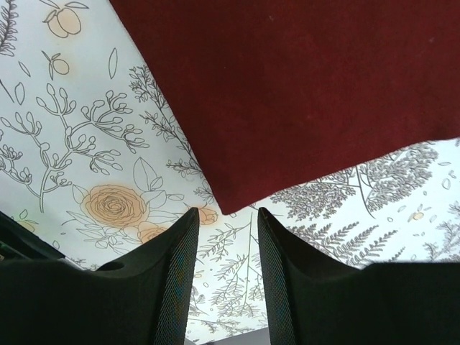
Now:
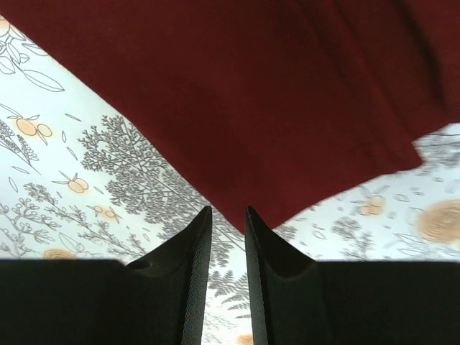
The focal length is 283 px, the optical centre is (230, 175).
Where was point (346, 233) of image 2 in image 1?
out of view
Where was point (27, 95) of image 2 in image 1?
out of view
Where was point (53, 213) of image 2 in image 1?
[150, 124]
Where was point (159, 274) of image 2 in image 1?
on the gripper
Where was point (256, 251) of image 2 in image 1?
on the gripper
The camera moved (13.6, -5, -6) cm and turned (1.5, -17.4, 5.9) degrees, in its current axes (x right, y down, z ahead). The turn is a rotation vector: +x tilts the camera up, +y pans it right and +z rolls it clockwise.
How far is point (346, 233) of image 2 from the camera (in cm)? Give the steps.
Match in image 1: out of view, so can't triangulate
Depth ≈ 19.4 cm
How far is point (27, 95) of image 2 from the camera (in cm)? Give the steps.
Match in image 1: out of view, so can't triangulate
Depth ≈ 15.3 cm
